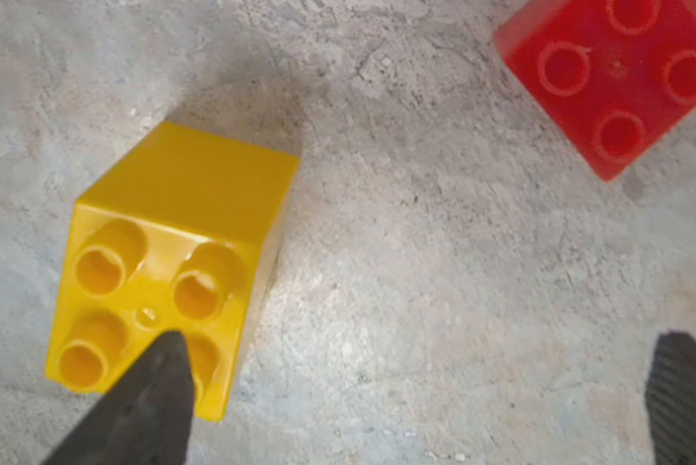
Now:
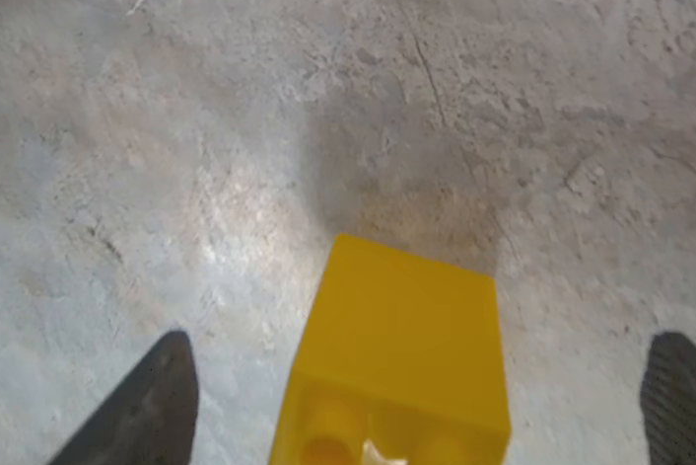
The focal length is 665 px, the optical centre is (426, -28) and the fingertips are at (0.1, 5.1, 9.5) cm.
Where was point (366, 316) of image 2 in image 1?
[162, 174]
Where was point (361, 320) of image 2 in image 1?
[148, 172]
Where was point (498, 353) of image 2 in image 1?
[284, 207]
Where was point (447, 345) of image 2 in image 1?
[230, 195]
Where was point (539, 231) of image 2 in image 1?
[338, 115]
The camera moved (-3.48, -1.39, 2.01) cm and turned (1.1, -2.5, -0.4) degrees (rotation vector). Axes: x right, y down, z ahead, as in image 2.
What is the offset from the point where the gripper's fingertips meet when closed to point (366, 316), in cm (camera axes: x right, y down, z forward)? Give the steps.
In image 1: (162, 174)
Lens distortion: small
Corrected for the turn = (162, 174) rotated by (-1.1, 2.5, 0.4) degrees = (192, 183)
Shift in x = 192 − 366 = -174 px
Pixels from centre = 192 − 426 = -234 px
Depth = (focal length × move right − pixels from centre × move ahead) ÷ shift = (665 × (-3.48) − (-234) × 2.01) ÷ (-174) = (-2314.2 − (-470.34)) ÷ (-174) = -1843.86 ÷ (-174) = 10.6 cm
Right of the camera ≈ -1.0 cm
Down from the camera ≈ 5.1 cm
Offset = (right, down, depth) − fingertips = (-1.0, 5.1, 10.6) − (0.1, 5.1, 9.5) = (-1.1, 0.0, 1.1) cm
Between the fingers? maybe
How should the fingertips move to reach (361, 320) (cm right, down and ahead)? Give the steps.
In image 1: (148, 172)
Lens distortion: small
Corrected for the turn = (148, 172) rotated by (-1.1, 2.5, 0.4) degrees = (179, 181)
Shift in x = 179 − 361 = -182 px
Pixels from centre = 179 − 426 = -247 px
Depth = (focal length × move right − pixels from centre × move ahead) ÷ shift = (665 × (-3.48) − (-247) × 2.01) ÷ (-182) = (-2314.2 − (-496.47)) ÷ (-182) = -1817.73 ÷ (-182) = 10.0 cm
Right of the camera ≈ -1.0 cm
Down from the camera ≈ 4.8 cm
Offset = (right, down, depth) − fingertips = (-1.0, 4.8, 10.0) − (0.1, 5.1, 9.5) = (-1.1, -0.3, 0.5) cm
Between the fingers? yes
